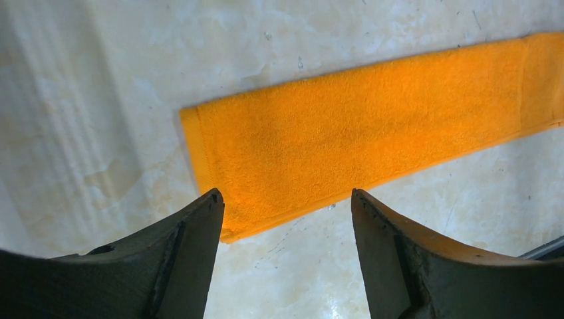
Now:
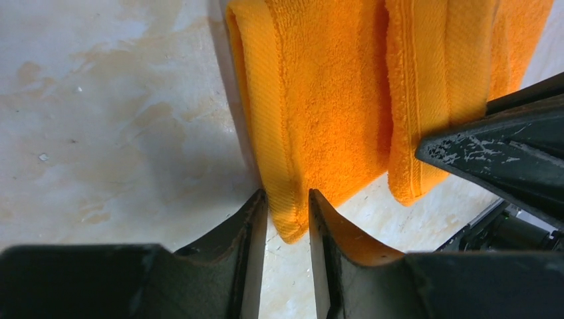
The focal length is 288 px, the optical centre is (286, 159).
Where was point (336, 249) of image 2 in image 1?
on the gripper
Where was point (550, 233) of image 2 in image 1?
out of view
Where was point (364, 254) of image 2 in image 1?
on the gripper
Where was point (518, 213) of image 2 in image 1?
out of view
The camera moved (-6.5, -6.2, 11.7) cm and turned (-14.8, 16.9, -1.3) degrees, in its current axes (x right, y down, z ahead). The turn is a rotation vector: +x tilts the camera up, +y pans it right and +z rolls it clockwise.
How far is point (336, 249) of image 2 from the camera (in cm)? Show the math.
Match in image 1: it moves with the camera, so can't triangulate
Depth: about 7.4 cm
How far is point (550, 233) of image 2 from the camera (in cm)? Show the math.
Match in image 1: out of view, so can't triangulate
Depth: about 40.2 cm
